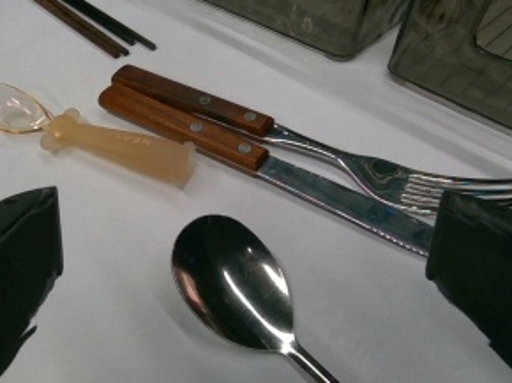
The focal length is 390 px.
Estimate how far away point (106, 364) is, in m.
0.127
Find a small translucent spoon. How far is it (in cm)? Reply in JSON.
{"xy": [96, 136], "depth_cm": 18.6}
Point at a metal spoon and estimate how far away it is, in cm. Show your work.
Location: (232, 281)
Endpoints: (225, 337), (287, 281)
Size in the image = sqrt((287 - 225)^2 + (337 - 281)^2) = 84 px
Actual size ≈ 2.9 cm
Distance = focal length * actual size / size in the image = 390 * 2.9 / 84 = 13.5 cm
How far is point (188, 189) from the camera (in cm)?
17.3
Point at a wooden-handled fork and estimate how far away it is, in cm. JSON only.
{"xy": [323, 149], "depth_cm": 17.7}
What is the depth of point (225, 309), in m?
0.124
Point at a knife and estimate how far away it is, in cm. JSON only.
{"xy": [255, 159], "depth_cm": 17.0}
